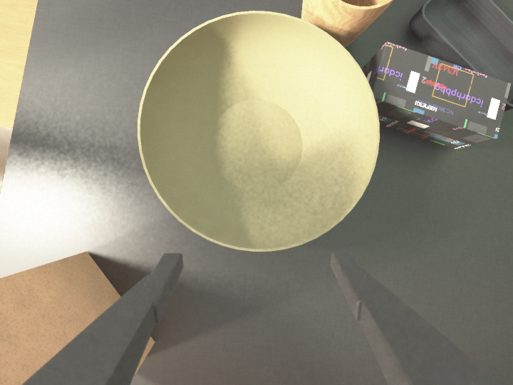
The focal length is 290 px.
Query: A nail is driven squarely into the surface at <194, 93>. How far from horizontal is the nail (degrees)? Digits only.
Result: 53
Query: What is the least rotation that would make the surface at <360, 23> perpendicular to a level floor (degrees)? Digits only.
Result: 6
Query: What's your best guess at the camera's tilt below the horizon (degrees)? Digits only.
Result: 86
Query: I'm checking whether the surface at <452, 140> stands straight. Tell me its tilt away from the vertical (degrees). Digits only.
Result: 0
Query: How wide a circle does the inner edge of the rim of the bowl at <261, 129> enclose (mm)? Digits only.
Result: 204
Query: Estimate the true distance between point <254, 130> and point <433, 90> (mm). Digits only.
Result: 178
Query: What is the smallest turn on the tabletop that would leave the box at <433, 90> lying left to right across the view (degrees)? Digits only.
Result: 17
